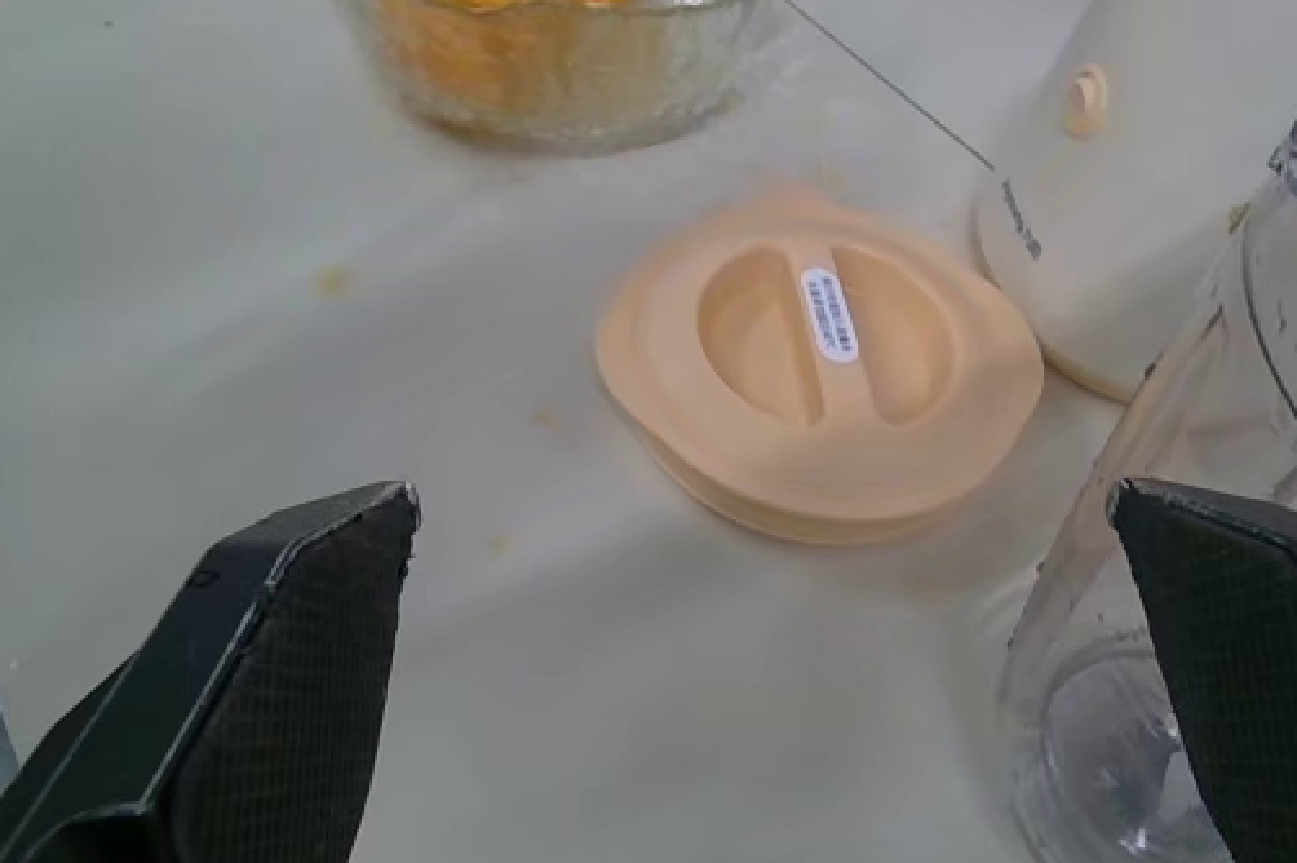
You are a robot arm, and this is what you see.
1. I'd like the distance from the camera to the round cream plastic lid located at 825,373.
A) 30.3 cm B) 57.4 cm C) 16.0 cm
A) 30.3 cm
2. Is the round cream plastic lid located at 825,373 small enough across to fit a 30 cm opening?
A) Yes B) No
A) Yes
